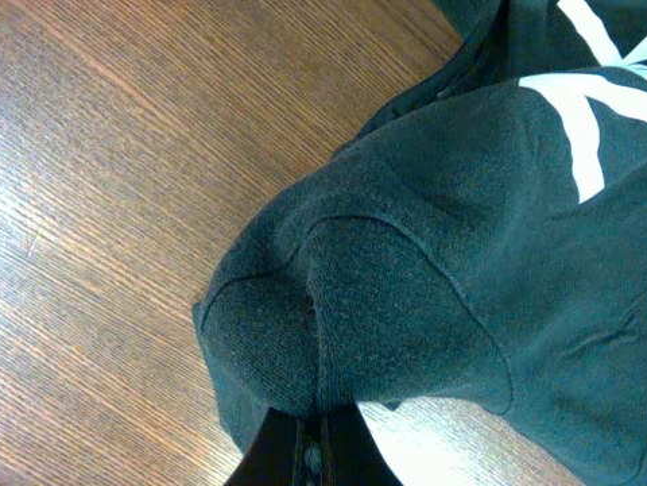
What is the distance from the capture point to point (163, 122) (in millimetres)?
204

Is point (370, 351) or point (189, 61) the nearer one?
point (370, 351)

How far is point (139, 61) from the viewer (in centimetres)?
19.9

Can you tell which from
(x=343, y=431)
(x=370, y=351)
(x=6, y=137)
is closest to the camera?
(x=343, y=431)

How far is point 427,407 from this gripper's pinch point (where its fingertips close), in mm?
173

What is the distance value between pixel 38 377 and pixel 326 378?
193mm

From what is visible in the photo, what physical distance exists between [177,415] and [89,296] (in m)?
0.075

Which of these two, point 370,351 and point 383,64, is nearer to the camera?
point 370,351

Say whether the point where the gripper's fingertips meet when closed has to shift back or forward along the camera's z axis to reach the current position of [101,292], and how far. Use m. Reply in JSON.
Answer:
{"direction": "forward", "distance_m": 0.115}

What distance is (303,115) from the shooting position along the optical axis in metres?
0.214

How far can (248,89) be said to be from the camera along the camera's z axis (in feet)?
0.685

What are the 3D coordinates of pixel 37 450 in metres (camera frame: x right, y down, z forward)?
(-0.144, 0.104, 0.215)

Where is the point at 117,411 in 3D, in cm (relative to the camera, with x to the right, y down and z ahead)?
(-10.4, 8.5, 21.9)

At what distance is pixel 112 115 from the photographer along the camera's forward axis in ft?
0.658

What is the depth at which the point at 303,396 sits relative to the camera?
80mm

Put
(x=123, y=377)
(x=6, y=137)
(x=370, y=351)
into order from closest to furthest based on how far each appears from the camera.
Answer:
(x=370, y=351)
(x=6, y=137)
(x=123, y=377)

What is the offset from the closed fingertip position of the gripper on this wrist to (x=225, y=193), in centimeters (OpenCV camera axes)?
(-4.6, -5.8, 11.8)

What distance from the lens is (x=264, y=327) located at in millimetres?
87

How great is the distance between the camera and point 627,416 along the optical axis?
0.252 metres

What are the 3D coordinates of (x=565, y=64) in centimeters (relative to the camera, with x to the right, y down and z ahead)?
(12.1, -8.9, 21.9)

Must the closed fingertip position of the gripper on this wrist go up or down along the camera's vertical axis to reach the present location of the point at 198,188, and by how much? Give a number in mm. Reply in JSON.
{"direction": "up", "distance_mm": 60}

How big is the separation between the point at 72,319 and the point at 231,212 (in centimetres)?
9.3

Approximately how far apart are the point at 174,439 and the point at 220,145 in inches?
6.01

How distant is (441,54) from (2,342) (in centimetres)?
25.8

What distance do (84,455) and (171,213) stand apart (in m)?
0.132

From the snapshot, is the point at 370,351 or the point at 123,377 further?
the point at 123,377

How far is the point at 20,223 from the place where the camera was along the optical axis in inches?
7.88
